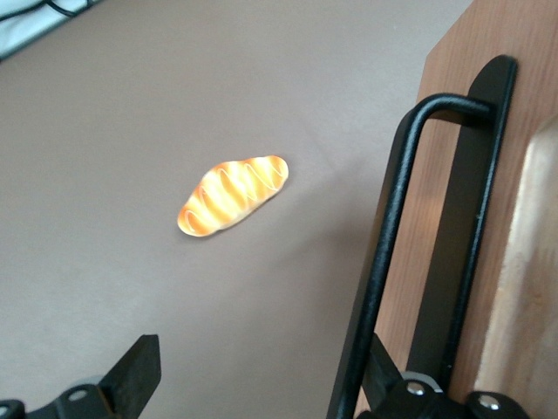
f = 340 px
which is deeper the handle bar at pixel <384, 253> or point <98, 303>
Point <98, 303>
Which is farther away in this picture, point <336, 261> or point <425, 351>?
Point <336, 261>
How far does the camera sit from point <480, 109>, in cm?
About 13.2 cm
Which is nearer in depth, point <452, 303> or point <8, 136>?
Point <452, 303>
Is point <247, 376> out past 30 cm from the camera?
Yes
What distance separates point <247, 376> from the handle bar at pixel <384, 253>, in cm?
About 30.4 cm
